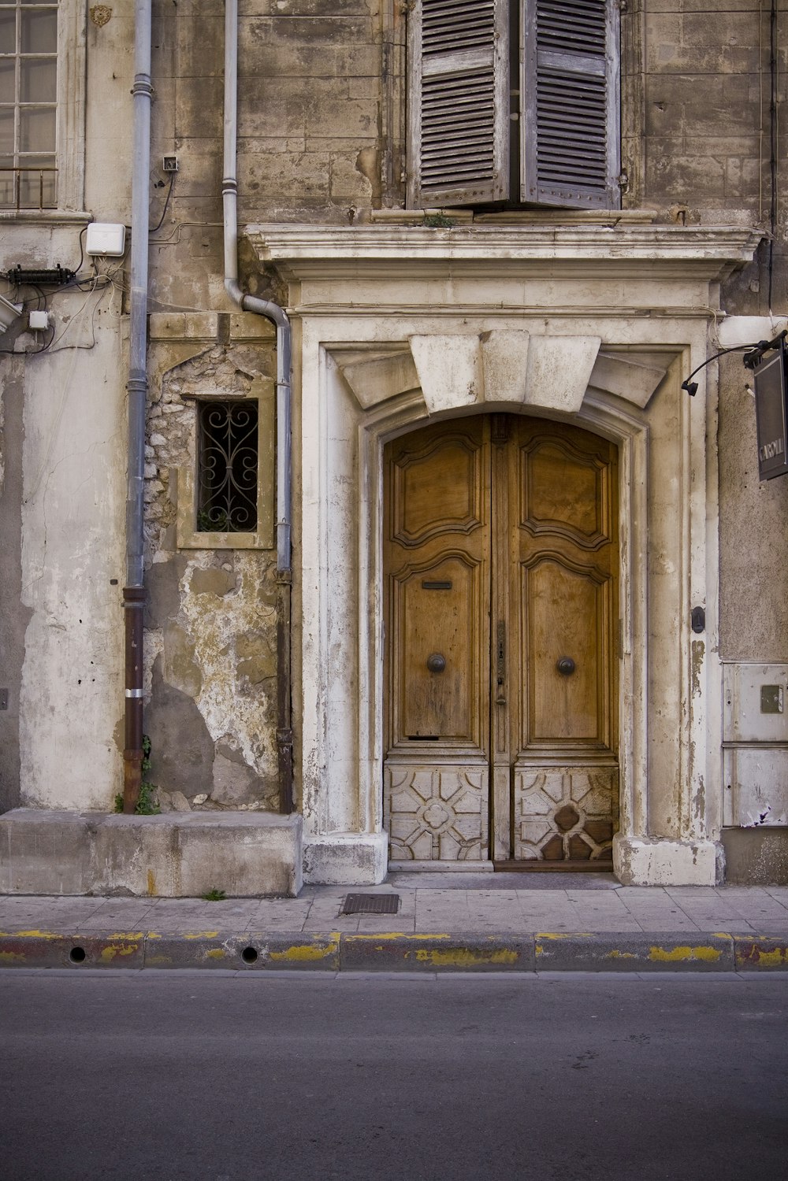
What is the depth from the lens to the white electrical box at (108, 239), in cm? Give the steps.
Edge pixels: (86, 239), (125, 239)
Actual size parallel to the image plane ~ 27.4 cm
Apparent size = 125 - 86 = 39 px
Focal length ~ 1150 px
Depth = focal length * actual size / apparent size = 1150 * 27.4 / 39 = 807.9 cm
